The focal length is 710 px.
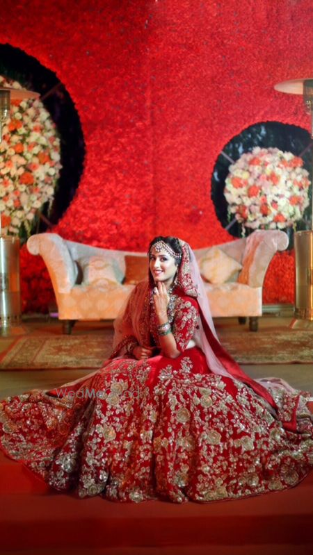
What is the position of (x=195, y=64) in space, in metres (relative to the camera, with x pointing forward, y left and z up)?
(7.60, -0.42, 2.28)

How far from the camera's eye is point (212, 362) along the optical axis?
129 inches

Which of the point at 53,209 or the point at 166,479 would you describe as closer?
the point at 166,479

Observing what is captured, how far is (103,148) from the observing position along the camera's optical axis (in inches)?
301

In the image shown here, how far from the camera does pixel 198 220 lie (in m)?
7.81

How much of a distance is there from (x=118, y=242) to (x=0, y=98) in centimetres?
205

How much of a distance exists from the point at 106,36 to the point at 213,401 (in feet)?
18.2

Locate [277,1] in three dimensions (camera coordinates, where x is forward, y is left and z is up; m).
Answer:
(7.61, -1.29, 2.95)

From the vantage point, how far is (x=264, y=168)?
7691mm

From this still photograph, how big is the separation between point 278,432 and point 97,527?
91cm

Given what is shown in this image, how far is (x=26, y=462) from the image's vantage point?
2963 mm

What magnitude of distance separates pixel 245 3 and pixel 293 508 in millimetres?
6252

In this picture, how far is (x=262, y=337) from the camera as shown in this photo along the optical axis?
6215 mm

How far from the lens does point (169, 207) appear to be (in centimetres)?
777

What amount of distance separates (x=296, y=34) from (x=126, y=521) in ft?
21.1

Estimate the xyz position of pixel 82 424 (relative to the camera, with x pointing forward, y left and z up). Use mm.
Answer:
(2973, 309, -615)

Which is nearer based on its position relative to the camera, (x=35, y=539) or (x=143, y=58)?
(x=35, y=539)

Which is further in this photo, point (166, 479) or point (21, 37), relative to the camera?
point (21, 37)

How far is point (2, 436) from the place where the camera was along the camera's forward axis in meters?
3.29

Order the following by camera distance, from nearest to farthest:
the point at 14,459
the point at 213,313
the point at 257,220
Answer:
1. the point at 14,459
2. the point at 213,313
3. the point at 257,220

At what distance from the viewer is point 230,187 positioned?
773 centimetres

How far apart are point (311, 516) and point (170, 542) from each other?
0.51 metres

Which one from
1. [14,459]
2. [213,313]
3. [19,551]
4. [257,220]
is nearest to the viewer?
[19,551]
